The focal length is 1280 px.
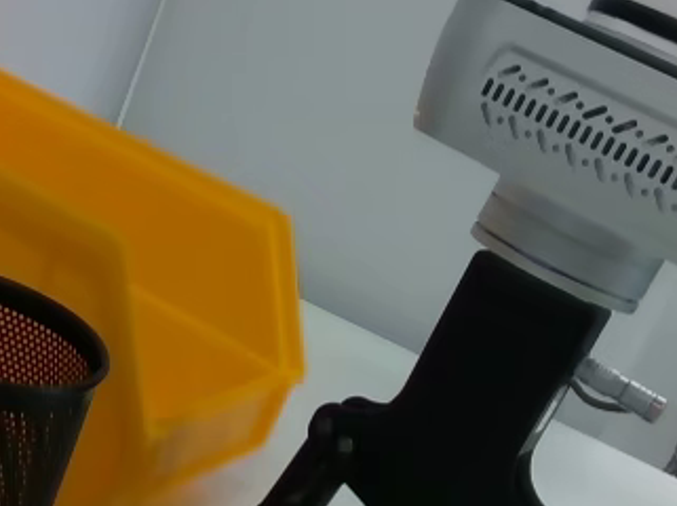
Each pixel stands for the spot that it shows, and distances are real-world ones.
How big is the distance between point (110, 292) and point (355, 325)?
46.0 cm

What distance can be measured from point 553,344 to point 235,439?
0.16m

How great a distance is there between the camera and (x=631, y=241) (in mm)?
352

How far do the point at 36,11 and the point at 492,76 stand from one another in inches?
16.75

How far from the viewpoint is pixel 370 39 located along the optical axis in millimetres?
872

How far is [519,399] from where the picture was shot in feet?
1.31

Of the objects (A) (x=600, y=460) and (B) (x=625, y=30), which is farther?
(A) (x=600, y=460)

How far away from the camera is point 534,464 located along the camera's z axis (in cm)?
74.6

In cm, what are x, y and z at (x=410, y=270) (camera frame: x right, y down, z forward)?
(4.8, 1.2, 88.3)

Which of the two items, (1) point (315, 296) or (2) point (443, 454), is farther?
(1) point (315, 296)

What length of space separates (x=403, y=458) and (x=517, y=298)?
0.07 meters

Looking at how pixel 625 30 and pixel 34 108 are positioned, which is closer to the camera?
pixel 625 30

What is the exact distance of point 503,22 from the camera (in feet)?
1.15

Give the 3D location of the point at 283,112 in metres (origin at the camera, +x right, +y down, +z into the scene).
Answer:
(-0.038, -0.097, 0.894)

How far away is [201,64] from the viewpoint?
0.90m

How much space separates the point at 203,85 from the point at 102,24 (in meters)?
0.11

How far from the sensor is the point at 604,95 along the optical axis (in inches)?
13.49

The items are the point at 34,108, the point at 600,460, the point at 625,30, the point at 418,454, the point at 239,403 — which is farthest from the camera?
the point at 600,460

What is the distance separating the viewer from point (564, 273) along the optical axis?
37.8 cm

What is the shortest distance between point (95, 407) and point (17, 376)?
0.04 m

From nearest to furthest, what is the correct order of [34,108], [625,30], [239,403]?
[625,30]
[239,403]
[34,108]

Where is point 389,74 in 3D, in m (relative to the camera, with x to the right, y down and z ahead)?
(0.033, -0.118, 0.871)

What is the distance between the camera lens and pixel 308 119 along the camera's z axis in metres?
0.89
